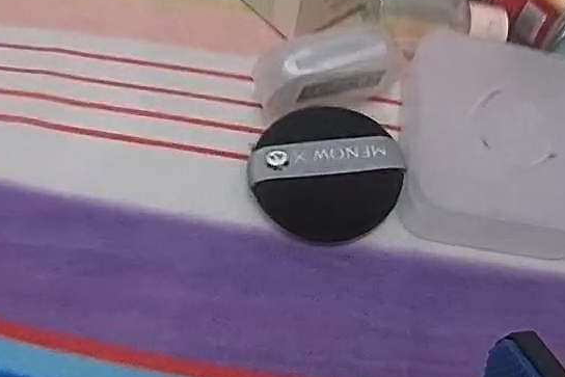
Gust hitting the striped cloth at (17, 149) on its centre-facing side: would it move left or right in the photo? left
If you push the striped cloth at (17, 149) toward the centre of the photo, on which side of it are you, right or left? left
